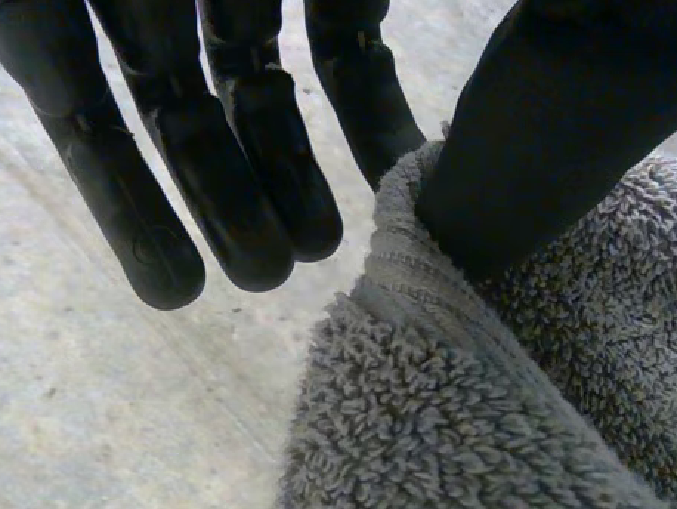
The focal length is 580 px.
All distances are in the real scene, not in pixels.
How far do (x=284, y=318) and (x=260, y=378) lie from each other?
79 millimetres

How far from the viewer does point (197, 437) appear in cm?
62.6

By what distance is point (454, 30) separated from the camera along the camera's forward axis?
0.964 meters

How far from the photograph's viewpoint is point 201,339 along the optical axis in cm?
66.5

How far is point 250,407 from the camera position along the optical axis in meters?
0.657

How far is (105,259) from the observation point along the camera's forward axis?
660 millimetres

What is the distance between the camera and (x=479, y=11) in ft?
3.278

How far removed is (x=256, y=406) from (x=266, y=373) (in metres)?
0.040

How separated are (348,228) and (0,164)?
42.3 centimetres

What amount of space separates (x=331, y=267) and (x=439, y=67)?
39.2 cm

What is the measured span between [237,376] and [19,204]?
313 millimetres

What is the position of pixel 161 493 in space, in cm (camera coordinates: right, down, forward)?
(-18.8, 25.4, 59.5)

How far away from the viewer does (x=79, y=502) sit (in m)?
0.567

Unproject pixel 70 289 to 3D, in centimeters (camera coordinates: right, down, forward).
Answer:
(-29.9, 3.9, 63.5)

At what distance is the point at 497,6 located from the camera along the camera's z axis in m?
1.018

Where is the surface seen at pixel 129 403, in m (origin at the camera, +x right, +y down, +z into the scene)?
(-0.228, 0.162, 0.615)

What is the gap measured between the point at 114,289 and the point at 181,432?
0.179 m

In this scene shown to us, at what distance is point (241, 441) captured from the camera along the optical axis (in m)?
0.641
